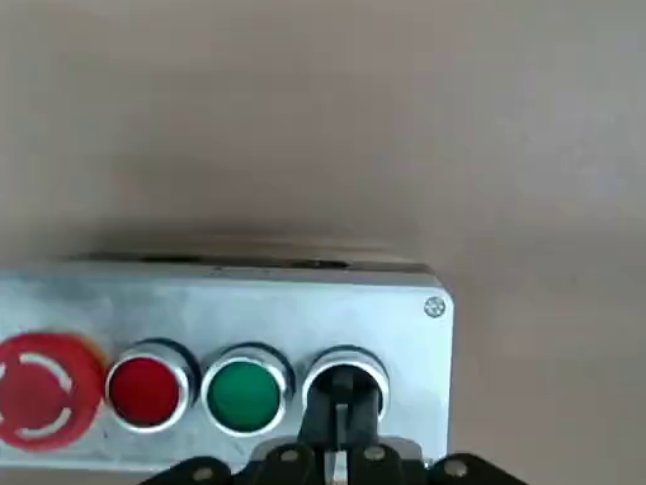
In the gripper's camera frame, the direction toward the control box at [210, 368] is up.
To face the dark button at [344, 385] head-on, the hand should translate 1 mm to the left and 8 mm up.
Measured sideways from the fingers, the position of the control box at [210, 368] is 44 mm to the left.
